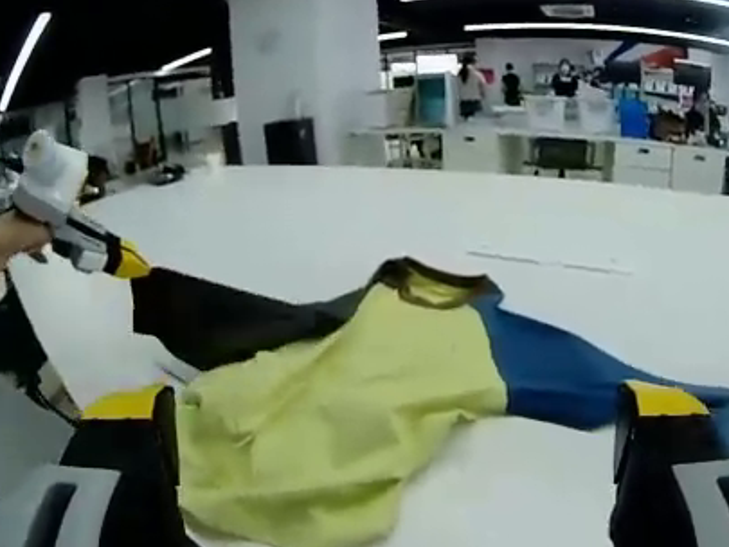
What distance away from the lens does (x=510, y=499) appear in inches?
9.31

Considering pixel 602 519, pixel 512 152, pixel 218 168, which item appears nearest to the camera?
pixel 602 519

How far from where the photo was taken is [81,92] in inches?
199.76

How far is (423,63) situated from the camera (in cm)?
479.9

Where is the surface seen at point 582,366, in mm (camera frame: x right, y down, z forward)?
(216, 101, 333)

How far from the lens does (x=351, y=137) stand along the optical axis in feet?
10.127

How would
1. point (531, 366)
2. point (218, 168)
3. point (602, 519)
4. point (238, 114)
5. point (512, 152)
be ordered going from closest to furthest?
point (602, 519)
point (531, 366)
point (218, 168)
point (512, 152)
point (238, 114)

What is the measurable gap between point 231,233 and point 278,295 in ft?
1.166

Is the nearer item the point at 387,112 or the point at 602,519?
the point at 602,519

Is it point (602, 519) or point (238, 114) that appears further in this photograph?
point (238, 114)

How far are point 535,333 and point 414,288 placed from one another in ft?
0.605

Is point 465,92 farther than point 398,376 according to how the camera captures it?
Yes

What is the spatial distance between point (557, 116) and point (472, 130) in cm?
57.9

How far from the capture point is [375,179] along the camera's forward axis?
118.4 cm

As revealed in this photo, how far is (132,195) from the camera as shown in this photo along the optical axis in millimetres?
1407

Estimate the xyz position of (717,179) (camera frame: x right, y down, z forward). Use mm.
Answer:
(2166, -497, 1537)

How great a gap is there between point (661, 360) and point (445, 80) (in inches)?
92.49

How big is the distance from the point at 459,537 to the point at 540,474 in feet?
0.276

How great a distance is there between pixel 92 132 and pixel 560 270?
7.885m

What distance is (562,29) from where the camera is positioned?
5029 mm

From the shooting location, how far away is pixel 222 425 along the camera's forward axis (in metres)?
0.302

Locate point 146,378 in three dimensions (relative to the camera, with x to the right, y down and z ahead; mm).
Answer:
(-261, 133, 393)

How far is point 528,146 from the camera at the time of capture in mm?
3008
